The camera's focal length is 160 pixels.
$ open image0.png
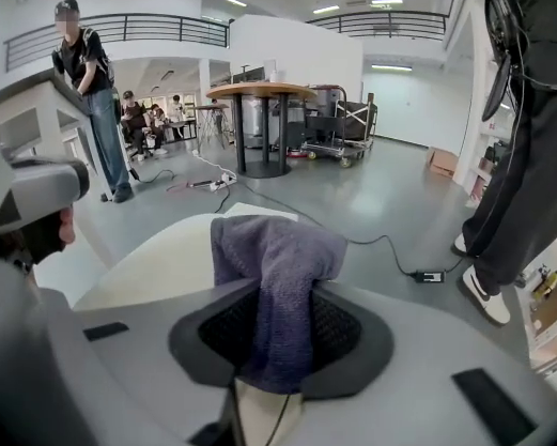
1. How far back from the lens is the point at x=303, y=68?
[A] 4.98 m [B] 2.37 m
B
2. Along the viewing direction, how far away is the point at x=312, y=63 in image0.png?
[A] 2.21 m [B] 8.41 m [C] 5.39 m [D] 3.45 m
A
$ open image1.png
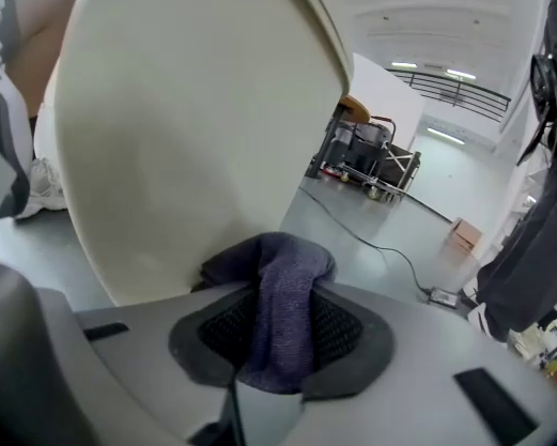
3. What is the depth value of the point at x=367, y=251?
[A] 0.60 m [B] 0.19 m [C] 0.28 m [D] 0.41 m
A
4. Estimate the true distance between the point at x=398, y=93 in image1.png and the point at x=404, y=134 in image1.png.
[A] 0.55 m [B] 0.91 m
B
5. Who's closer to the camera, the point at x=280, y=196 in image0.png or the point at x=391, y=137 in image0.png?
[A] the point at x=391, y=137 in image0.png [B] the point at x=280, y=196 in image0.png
B
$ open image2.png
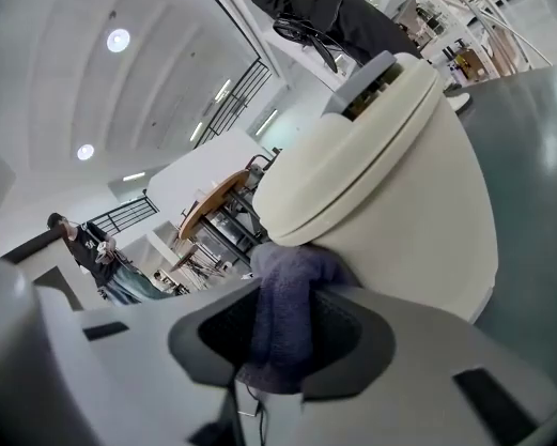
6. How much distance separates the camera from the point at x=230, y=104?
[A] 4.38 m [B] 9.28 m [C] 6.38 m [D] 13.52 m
A
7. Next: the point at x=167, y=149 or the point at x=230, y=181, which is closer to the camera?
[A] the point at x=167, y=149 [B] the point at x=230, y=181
B
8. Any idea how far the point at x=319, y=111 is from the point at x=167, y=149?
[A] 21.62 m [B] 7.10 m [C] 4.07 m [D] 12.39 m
B
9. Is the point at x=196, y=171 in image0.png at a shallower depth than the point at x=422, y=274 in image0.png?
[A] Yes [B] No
B
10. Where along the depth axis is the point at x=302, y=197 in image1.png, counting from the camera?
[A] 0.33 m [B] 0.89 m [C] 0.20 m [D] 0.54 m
B
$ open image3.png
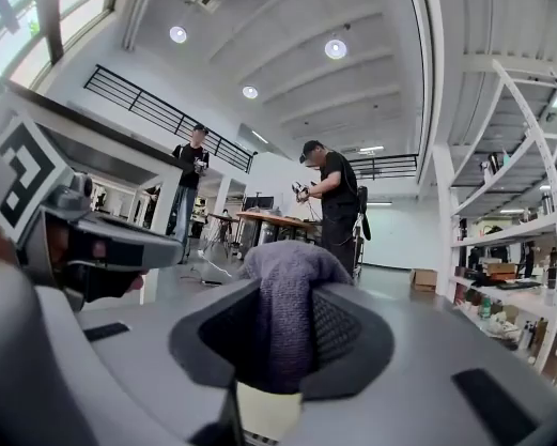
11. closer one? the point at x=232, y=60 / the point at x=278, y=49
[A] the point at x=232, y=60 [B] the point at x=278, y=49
B
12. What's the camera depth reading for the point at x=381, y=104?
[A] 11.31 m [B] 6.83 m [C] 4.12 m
C
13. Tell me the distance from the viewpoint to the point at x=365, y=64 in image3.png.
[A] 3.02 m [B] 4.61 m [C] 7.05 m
A
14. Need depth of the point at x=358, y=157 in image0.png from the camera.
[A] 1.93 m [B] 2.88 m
A
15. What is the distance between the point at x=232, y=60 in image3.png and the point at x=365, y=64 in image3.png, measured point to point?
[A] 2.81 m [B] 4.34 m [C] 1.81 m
B
